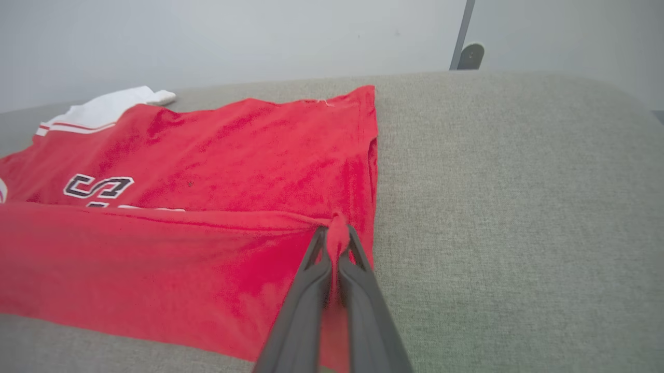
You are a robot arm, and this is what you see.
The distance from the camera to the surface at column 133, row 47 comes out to 49.1cm.
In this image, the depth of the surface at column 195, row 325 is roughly 15.7cm.
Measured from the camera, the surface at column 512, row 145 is 22.7cm away.
